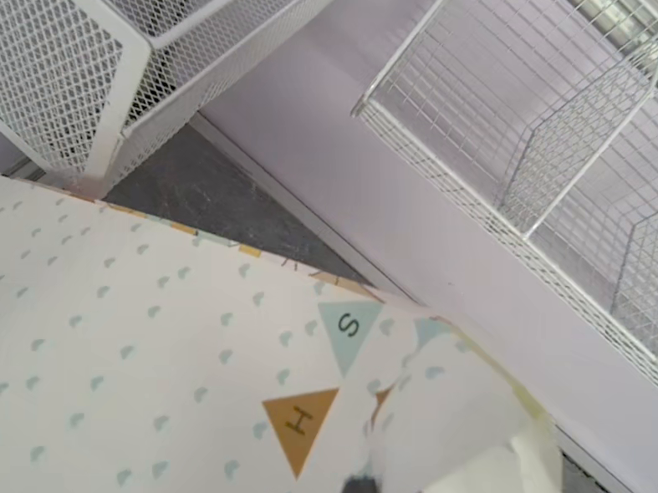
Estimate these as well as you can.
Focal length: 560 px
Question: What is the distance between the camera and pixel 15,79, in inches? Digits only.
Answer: 8.4

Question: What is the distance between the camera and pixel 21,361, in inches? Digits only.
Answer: 7.1

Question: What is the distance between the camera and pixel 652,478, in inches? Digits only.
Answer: 26.3

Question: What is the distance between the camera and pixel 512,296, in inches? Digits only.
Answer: 23.4

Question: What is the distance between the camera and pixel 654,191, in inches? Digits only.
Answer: 17.6

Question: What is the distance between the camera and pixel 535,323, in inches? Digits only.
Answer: 23.8

